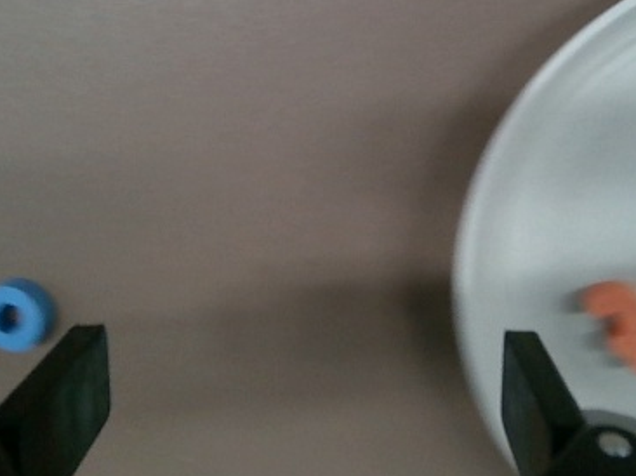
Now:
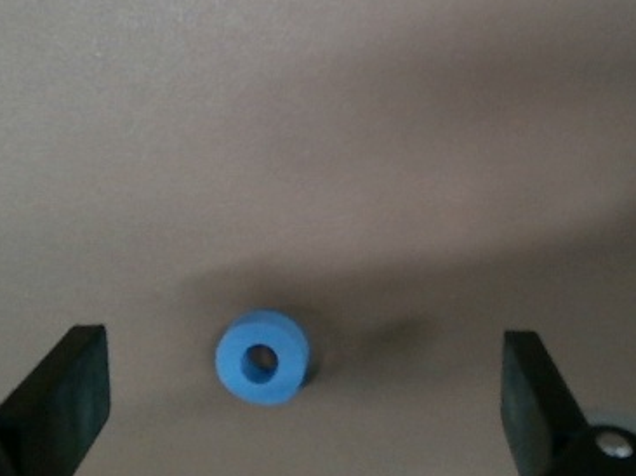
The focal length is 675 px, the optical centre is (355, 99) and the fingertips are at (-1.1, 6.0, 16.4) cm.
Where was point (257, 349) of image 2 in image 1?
[8, 307]
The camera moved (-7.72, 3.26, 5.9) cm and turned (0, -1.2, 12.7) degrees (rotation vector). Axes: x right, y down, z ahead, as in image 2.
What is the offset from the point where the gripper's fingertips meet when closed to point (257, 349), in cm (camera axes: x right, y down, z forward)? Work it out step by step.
Match in image 1: (8, 307)
Lens distortion: small
With the camera's turn undone = (8, 307) rotated by (0, 1.2, -12.7) degrees = (79, 374)
Shift in x = 79 - 257 = -178 px
Pixels from centre = 79 - 355 = -276 px
Depth = (focal length * move right - pixels from centre * move ahead) / shift = (675 * (-7.72) - (-276) * 5.9) / (-178) = (-5211 - (-1628.4)) / (-178) = -3582.6 / (-178) = 20.1 cm
Right of the camera = (x - centre x) * depth / focal length = (257 - 355) * 20.1 / 675 = -2.9 cm
Down from the camera = (y - centre y) * depth / focal length = (349 - 99) * 20.1 / 675 = 7.4 cm
From the fingertips = (right, down, depth) - fingertips = (-2.9, 7.4, 20.1) - (-1.1, 6.0, 16.4) = (-1.8, 1.4, 3.7) cm
Is that point where the fingertips would close? no
